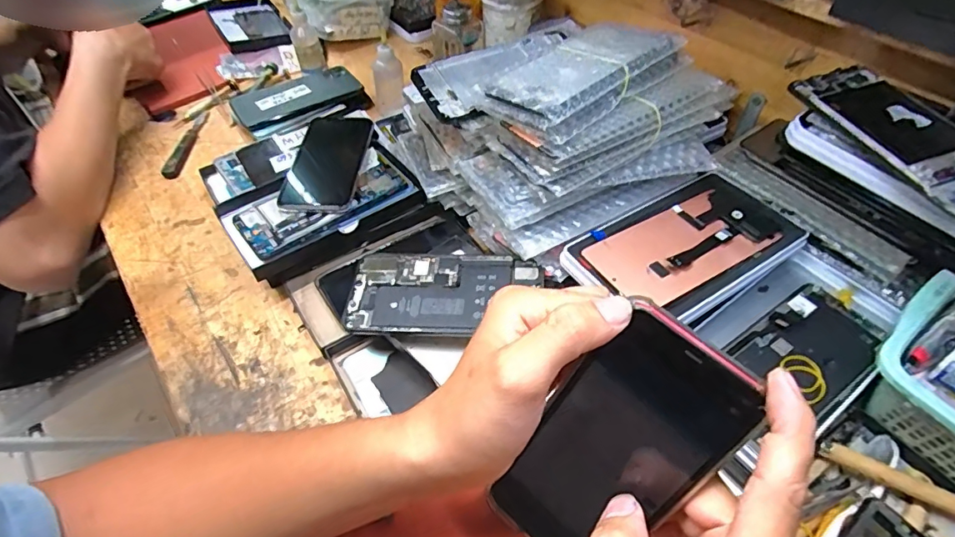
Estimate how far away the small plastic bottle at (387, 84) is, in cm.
61.0
